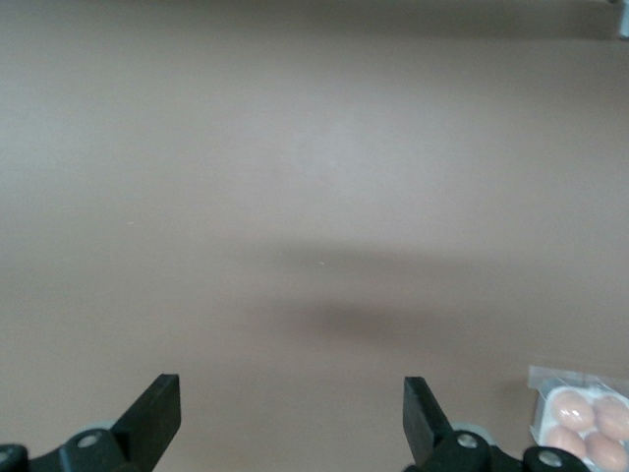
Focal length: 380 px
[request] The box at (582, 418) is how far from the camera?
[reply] 44.9 cm
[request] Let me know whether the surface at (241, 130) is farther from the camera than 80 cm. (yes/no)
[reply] no
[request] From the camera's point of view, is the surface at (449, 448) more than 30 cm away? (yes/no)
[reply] no
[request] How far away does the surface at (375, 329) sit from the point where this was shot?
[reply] 51.3 cm
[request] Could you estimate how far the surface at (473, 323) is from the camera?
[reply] 49.9 cm
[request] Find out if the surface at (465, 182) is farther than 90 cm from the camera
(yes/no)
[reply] no
